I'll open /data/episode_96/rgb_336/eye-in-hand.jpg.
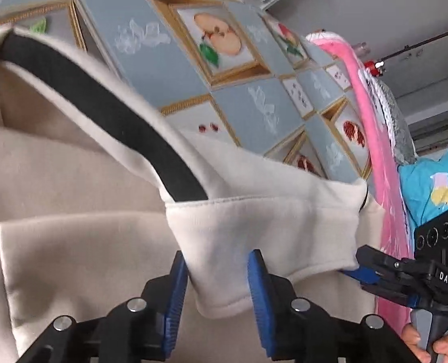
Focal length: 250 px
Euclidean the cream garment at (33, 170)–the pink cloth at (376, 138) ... 0.56 meters
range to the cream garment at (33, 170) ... 0.08 meters
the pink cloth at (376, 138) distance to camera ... 0.46 meters
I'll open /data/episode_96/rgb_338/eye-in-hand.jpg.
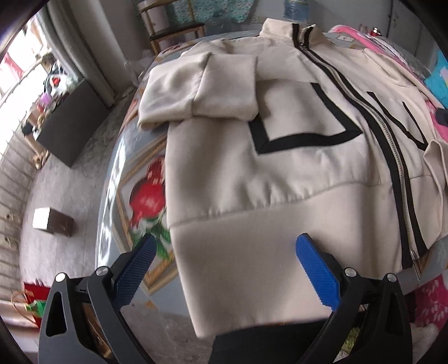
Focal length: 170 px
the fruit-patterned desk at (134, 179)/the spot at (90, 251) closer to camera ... the fruit-patterned desk at (134, 179)
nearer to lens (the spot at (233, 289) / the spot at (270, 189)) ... the spot at (233, 289)
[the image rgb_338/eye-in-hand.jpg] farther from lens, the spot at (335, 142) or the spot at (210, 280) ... the spot at (335, 142)
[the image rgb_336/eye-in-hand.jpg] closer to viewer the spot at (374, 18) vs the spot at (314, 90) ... the spot at (314, 90)
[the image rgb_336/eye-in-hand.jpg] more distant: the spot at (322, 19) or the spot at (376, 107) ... the spot at (322, 19)
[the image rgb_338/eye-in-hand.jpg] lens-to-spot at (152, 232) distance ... 0.14 meters
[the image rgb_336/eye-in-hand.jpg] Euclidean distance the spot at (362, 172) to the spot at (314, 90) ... 0.16 meters
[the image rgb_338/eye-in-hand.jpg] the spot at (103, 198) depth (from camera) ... 0.17 meters
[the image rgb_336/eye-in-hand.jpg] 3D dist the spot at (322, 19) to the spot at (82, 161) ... 2.11 meters
